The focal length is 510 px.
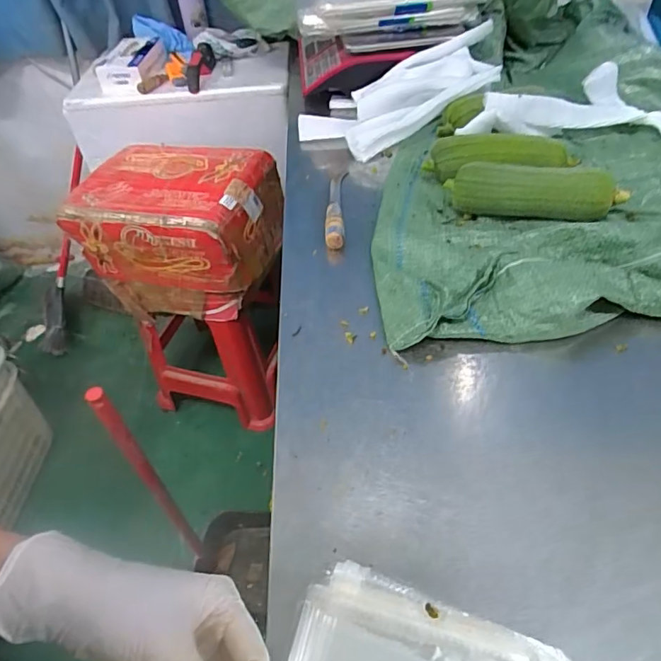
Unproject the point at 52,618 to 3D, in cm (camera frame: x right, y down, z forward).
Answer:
(-14.6, 15.1, 26.7)

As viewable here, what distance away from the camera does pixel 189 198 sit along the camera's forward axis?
3.473ft

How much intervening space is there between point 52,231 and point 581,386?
2041mm

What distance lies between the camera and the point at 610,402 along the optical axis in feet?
1.58

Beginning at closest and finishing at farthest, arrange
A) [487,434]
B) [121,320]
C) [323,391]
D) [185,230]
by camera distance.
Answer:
[487,434], [323,391], [185,230], [121,320]

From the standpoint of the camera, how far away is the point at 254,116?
49.92 inches

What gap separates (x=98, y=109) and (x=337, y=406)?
1.16 metres

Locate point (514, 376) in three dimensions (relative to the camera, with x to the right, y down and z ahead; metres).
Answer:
(0.186, 0.046, 0.507)

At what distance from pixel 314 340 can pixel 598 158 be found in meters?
0.55

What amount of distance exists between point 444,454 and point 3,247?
2138 millimetres

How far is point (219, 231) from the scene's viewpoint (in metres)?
1.01

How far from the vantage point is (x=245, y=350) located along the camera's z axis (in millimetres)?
1283

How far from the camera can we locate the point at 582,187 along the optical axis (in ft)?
2.06

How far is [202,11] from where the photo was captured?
4.591 ft

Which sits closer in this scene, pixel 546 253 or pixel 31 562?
pixel 31 562

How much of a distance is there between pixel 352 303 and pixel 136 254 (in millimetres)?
693

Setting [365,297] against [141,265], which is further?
[141,265]

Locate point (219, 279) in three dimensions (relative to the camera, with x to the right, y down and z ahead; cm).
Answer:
(-23.8, -10.8, 108.5)

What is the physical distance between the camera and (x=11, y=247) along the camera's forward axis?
2021mm

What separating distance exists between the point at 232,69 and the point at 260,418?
0.92 metres

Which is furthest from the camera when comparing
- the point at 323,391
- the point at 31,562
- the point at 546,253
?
the point at 546,253

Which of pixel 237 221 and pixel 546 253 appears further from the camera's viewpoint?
pixel 237 221

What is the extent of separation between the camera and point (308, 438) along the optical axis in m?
0.47
